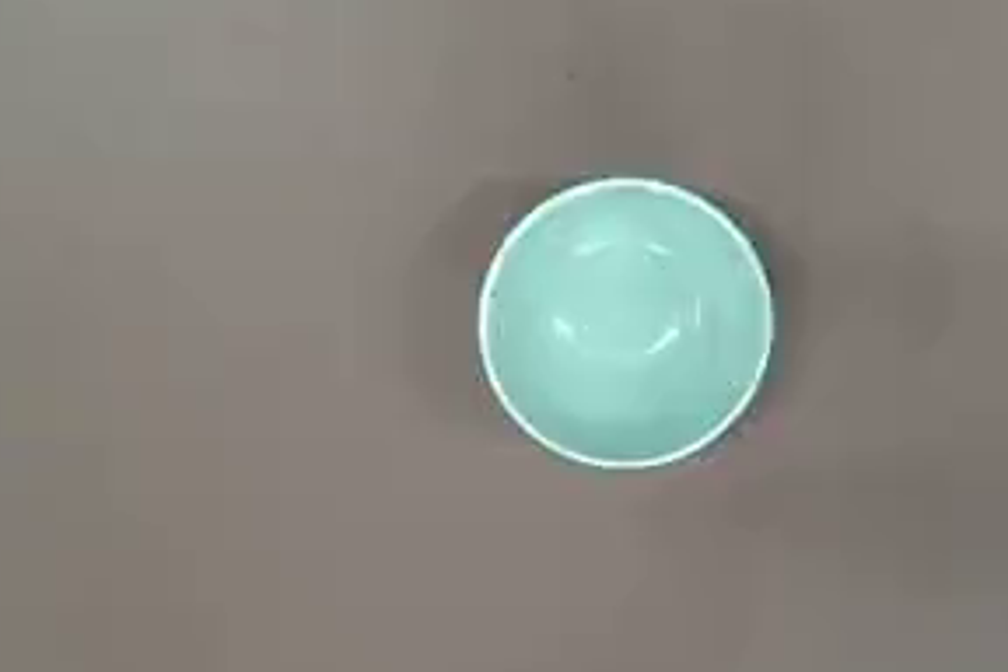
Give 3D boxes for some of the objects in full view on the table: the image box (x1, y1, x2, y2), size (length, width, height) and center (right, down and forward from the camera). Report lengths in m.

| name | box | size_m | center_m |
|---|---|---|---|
| light green bowl | [480, 178, 774, 469] | [0.118, 0.118, 0.042] | [0.052, -0.007, 0.590] |

